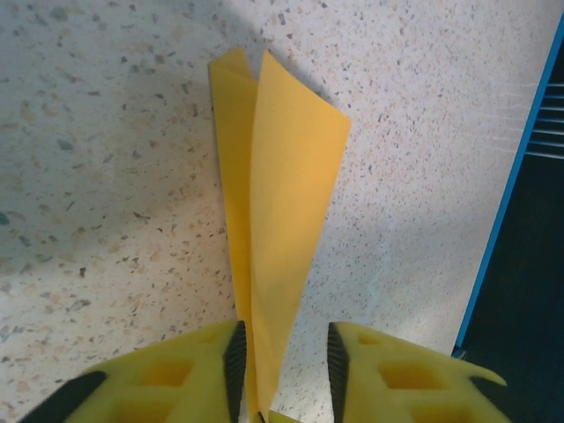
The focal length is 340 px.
[INFO] tool tip to the paper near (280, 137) along axis (millimetres): 83
[INFO] the paper sideways correction (millimetres; count right as positive): -3
